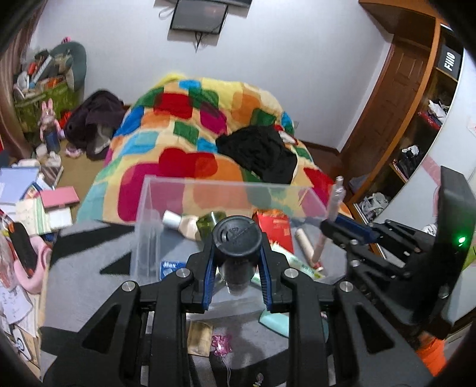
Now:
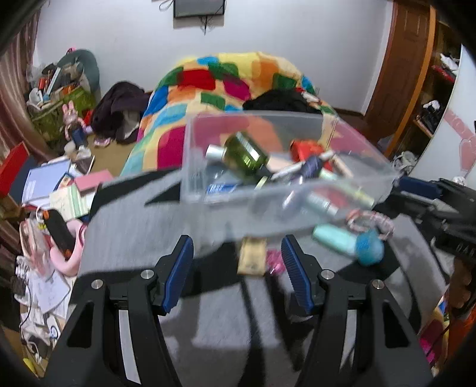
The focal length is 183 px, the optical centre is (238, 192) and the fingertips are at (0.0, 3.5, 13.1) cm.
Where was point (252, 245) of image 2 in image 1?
[199, 330]
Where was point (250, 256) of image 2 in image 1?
[196, 339]
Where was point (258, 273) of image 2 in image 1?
[203, 354]
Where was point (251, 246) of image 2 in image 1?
[198, 331]
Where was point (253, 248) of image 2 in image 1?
[199, 333]
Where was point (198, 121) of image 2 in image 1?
[156, 183]
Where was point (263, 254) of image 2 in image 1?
[208, 338]
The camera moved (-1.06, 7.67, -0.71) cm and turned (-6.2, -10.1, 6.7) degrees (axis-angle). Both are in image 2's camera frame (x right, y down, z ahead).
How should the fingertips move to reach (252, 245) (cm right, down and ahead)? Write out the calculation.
Match in image 1: (199, 330)
Lens distortion: too large to triangulate
Depth by eye ≈ 17.2 cm
Right of the camera ≈ 1.4 cm
Down from the camera ≈ 5.2 cm
Offset = (right, down, depth) − fingertips = (1.4, 5.2, 17.2) − (0.0, 3.5, 13.1) = (1.4, 1.7, 4.1) cm
If I closed now, would that point be between the fingertips? no
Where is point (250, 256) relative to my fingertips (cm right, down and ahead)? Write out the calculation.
Match in image 1: (196, 339)
Lens distortion: too large to triangulate
Depth by eye ≈ 16.3 cm
Right of the camera ≈ 1.1 cm
Down from the camera ≈ 5.9 cm
Offset = (right, down, depth) − fingertips = (1.1, 5.9, 16.3) − (0.0, 3.5, 13.1) = (1.1, 2.4, 3.2) cm
If I closed now, would that point be between the fingertips? no
